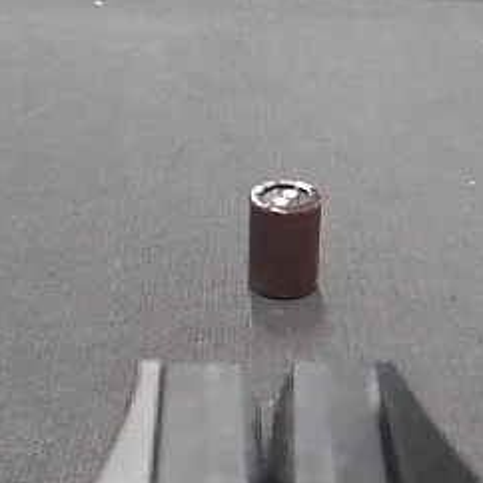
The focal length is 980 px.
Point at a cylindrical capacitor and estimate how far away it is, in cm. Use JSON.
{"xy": [286, 240], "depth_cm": 39.9}
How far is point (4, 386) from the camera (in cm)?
35.0
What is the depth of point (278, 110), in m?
0.602
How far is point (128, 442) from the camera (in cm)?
9.9
